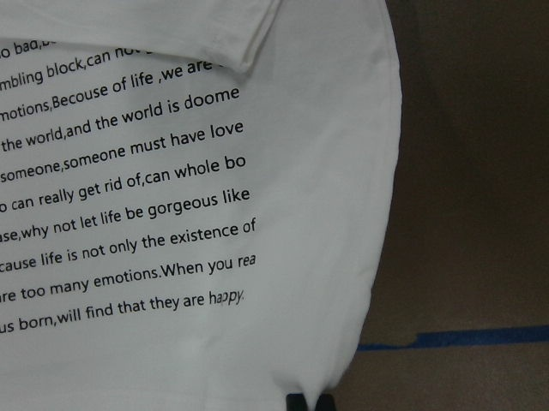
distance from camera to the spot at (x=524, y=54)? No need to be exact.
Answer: 0.23 meters
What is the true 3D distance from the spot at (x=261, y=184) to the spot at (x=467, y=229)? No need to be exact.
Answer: 0.13 meters
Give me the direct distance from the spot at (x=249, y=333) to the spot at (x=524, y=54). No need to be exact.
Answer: 0.22 meters
